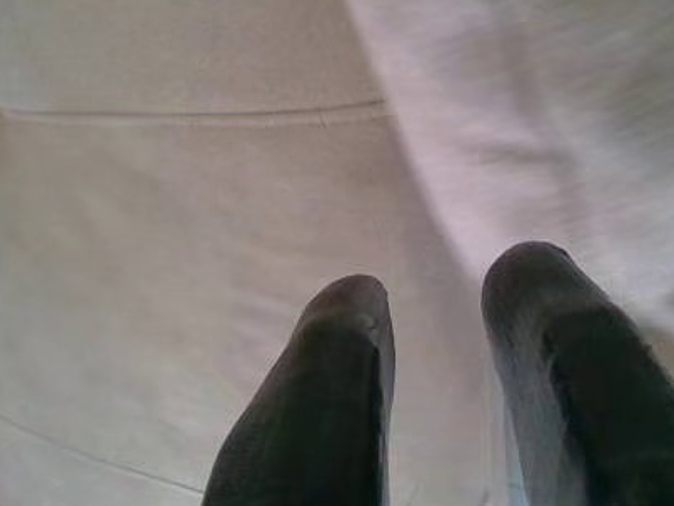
In this image, the depth of point x=216, y=488 is roughly 6.5 cm.
In camera coordinates, point x=204, y=161 has a depth of 31.3 cm.
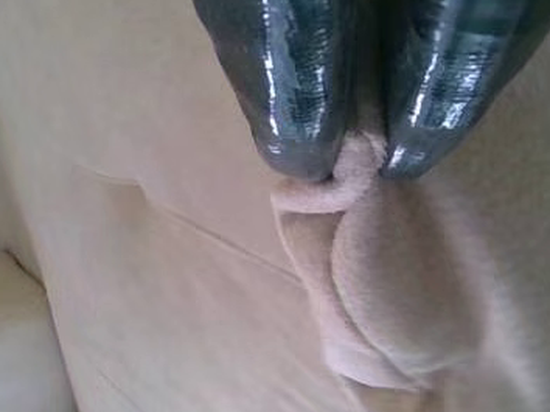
In this image, the depth of point x=440, y=142 is roughly 7.7 cm.
In camera coordinates, the pillow at x=546, y=308 has a depth of 11.1 cm.
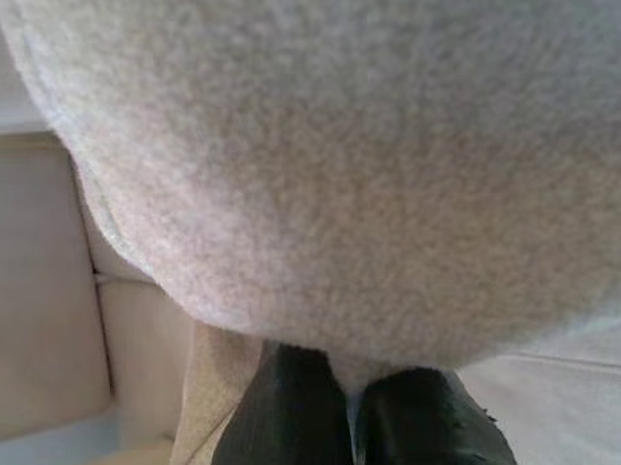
In this image, the depth of point x=401, y=367 is roughly 6.3 cm.
In camera coordinates, point x=239, y=326 has a depth of 6.3 cm.
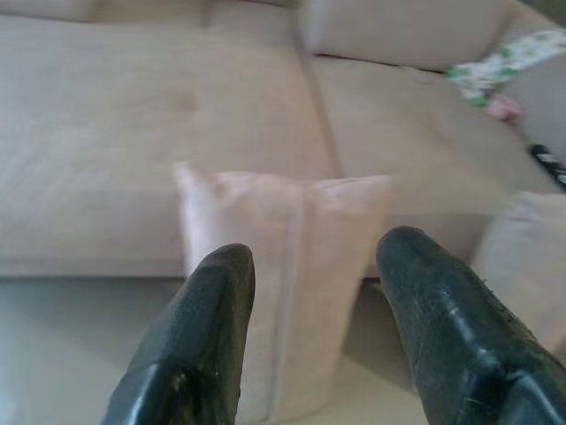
In this image, the depth of the pillow at x=292, y=257 is roughly 43.8 cm.
In camera coordinates, point x=341, y=42 has a depth of 98.5 cm.
